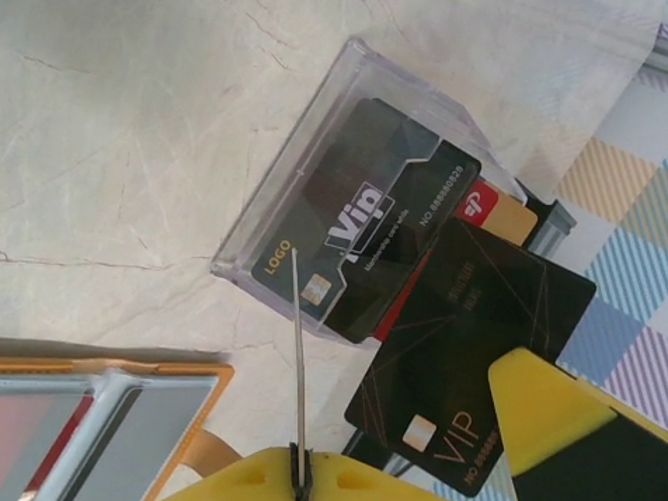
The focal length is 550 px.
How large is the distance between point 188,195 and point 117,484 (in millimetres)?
133

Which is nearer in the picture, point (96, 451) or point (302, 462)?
point (302, 462)

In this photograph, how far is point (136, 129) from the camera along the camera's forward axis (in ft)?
0.512

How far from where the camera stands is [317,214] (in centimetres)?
21.7

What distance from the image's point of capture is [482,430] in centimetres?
19.3

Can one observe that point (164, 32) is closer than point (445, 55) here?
Yes

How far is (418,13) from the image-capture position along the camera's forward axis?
0.239 meters

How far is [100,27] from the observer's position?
0.132 metres

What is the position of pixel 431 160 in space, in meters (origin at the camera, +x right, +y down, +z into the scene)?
(0.037, -0.034, 0.214)

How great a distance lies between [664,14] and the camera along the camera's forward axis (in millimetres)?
649

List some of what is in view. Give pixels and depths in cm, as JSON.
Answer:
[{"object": "black VIP card", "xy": [470, 357], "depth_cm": 19.8}]

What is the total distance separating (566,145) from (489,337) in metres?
0.456

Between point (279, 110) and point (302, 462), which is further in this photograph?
point (279, 110)

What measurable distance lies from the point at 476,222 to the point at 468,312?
6.6cm

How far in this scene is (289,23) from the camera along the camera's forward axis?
0.182 metres

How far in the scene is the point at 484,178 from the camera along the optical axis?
251mm

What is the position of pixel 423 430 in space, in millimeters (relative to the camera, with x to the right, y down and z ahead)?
(32, 66, 200)

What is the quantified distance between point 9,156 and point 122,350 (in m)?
0.094
